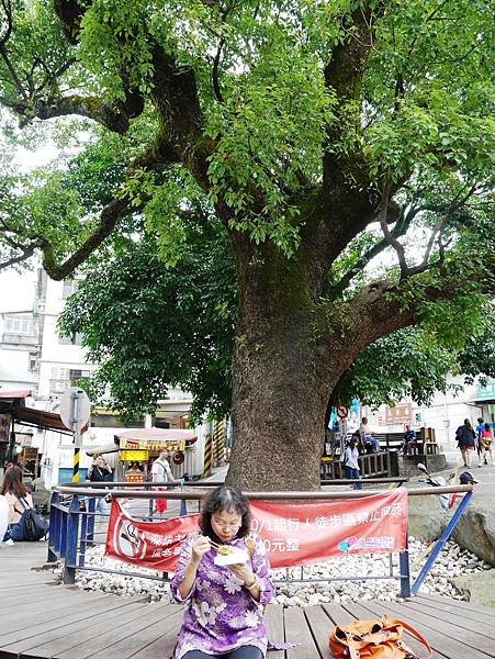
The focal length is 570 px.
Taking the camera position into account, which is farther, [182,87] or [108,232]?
[108,232]

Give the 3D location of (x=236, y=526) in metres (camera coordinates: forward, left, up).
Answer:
(3.24, 0.06, -1.13)

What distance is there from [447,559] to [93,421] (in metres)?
27.1

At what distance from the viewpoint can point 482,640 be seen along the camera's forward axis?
149 inches

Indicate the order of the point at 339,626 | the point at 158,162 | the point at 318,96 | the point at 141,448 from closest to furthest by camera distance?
the point at 339,626, the point at 318,96, the point at 158,162, the point at 141,448

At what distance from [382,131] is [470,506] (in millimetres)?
4919

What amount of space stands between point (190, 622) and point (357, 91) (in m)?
7.06

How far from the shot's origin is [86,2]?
748cm

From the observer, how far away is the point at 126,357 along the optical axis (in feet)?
45.7

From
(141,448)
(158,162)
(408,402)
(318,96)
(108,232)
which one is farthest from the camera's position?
(408,402)

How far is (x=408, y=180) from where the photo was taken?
28.6ft

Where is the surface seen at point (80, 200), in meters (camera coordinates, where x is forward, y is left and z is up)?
(15.10, 4.45, 3.44)

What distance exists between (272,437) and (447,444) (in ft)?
115

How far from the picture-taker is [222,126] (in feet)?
21.1

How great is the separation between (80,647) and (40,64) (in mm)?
11361

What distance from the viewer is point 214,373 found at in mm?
14742

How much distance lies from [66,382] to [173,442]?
9122 mm

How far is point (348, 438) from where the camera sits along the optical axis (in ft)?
62.1

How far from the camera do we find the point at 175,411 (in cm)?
3441

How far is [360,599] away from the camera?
5164 mm

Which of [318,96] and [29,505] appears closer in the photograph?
[318,96]

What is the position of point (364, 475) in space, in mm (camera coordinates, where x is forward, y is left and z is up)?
(17531, -3633, -4499)

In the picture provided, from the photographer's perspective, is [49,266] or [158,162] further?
[49,266]
